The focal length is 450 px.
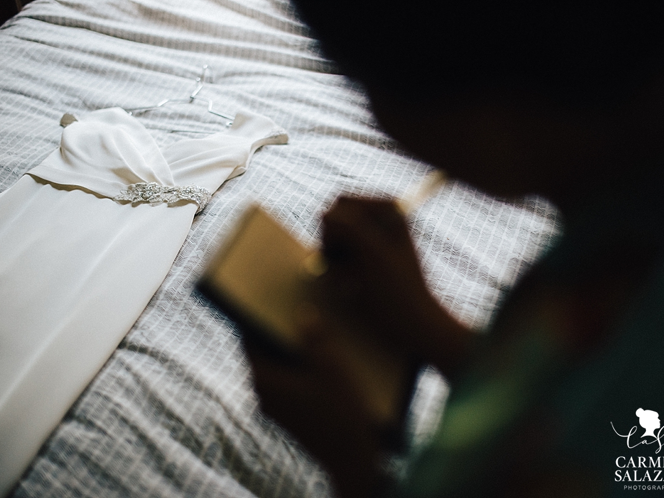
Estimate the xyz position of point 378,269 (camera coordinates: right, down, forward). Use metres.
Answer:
(0.03, 0.01, 0.26)

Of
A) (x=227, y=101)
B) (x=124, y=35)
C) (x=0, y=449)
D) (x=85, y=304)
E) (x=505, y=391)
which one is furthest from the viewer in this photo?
(x=124, y=35)

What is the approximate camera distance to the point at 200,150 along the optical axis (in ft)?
3.67

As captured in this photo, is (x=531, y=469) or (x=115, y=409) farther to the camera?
(x=115, y=409)

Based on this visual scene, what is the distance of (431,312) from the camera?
0.84 ft

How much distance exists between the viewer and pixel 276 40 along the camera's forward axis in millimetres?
1479

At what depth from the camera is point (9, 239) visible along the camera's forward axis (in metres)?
0.89

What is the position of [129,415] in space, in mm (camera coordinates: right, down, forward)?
(-295, 242, 652)

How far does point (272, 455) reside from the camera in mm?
590

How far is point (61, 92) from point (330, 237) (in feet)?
4.76

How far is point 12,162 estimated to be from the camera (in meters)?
1.10

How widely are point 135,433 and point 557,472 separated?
1.91ft

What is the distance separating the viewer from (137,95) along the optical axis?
1.36 meters

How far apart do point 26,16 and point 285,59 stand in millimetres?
1048

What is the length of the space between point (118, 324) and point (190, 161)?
1.58ft

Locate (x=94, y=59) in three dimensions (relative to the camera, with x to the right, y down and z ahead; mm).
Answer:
(-778, -620, 1466)

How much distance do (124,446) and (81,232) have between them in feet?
1.56

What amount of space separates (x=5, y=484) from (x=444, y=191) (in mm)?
831

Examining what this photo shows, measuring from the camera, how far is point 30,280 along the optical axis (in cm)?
80

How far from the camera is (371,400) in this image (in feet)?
1.35

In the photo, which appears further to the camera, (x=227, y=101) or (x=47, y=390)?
(x=227, y=101)

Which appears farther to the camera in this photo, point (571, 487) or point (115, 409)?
point (115, 409)

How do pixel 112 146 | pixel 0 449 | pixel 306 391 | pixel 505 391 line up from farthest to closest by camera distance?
pixel 112 146 → pixel 0 449 → pixel 306 391 → pixel 505 391
